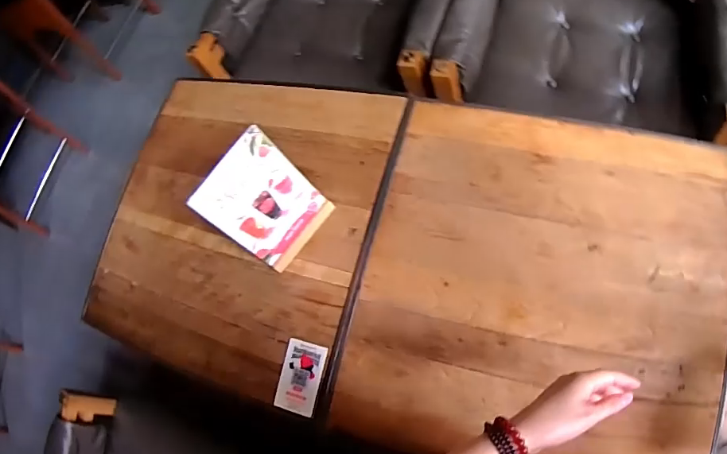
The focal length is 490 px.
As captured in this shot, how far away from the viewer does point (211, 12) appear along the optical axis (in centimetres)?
127.4

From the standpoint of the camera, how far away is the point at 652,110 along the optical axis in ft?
3.271

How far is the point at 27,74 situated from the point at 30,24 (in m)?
0.534

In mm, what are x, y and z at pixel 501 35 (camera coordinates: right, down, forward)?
(354, -507, 1189)

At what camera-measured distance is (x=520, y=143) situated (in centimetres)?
80.1

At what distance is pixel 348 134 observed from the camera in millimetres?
904

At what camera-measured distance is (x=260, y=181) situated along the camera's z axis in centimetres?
74.9

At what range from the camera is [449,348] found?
71.9cm

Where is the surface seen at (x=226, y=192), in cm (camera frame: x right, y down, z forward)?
(-20.5, -4.9, 70.9)

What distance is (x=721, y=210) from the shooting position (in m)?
0.667

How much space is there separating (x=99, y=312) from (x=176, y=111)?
476mm

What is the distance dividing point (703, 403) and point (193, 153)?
1081 mm

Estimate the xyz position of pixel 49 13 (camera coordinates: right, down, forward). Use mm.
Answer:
(-1595, -990, 1874)

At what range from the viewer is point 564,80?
3.580 feet

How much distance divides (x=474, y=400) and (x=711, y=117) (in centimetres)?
77.4

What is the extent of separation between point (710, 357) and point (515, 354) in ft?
1.039

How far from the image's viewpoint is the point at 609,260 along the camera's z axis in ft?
2.285
